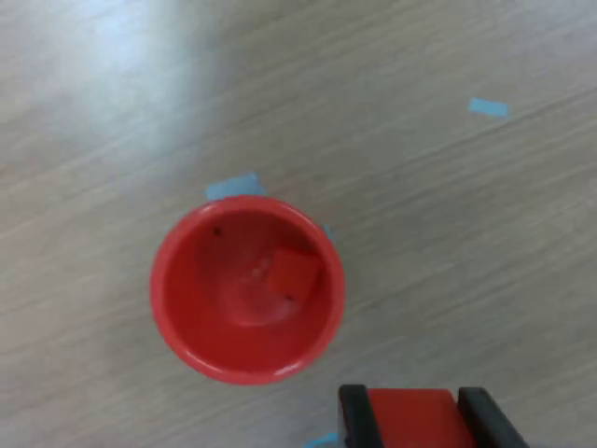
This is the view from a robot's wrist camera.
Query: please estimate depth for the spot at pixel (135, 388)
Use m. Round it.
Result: 0.36 m.
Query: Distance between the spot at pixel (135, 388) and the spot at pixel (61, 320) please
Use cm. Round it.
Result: 6 cm.
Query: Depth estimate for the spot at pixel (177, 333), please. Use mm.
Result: 283 mm.
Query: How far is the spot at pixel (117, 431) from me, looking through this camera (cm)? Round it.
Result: 37 cm.
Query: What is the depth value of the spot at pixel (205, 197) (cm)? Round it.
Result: 34 cm.
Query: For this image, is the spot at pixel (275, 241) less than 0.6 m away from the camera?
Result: Yes.
